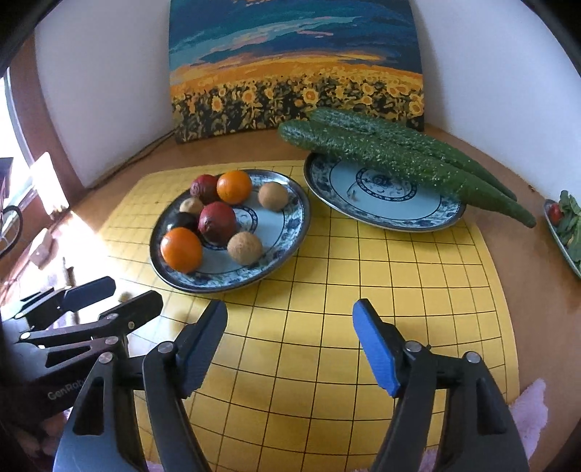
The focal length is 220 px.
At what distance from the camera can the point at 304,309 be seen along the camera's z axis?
132mm

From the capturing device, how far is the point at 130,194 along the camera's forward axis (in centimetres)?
25.9

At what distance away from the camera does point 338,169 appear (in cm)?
22.0

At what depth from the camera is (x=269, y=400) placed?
0.321 ft

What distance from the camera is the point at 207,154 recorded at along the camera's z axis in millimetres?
305

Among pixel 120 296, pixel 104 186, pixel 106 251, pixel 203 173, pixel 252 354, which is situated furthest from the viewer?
pixel 104 186

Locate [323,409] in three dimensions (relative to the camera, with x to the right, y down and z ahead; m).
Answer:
(0.017, 0.086, 0.092)

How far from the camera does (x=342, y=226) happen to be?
0.175 metres

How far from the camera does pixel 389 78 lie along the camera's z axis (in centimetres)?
27.1

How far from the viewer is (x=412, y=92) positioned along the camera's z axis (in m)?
0.277

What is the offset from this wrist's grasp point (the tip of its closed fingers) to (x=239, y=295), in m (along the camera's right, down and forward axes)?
(-0.035, -0.003, 0.013)

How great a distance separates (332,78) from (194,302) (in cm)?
36.6

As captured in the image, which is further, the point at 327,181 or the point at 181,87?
the point at 181,87

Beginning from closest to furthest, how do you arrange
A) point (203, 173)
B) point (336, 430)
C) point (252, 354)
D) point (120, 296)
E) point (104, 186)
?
point (336, 430)
point (252, 354)
point (120, 296)
point (203, 173)
point (104, 186)

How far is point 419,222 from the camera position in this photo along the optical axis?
0.160 metres

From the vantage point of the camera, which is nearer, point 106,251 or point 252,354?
point 252,354

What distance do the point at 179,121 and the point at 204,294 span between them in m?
0.358

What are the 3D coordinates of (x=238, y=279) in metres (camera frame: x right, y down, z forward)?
(-0.034, 0.023, 0.140)

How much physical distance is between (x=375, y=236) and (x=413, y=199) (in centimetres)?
6.1

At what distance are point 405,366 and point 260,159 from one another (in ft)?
0.873

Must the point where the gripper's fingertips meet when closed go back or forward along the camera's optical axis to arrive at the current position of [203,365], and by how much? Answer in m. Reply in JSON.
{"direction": "back", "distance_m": 0.054}

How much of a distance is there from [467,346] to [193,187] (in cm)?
25.0

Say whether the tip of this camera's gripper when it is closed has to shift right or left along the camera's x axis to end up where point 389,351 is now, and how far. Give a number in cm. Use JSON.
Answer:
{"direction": "right", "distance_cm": 3.4}

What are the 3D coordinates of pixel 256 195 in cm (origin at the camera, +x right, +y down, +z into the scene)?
(-3.2, -4.5, 20.4)

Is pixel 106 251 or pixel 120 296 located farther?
pixel 106 251

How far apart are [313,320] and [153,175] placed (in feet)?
1.013

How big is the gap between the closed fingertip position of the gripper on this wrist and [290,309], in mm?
6
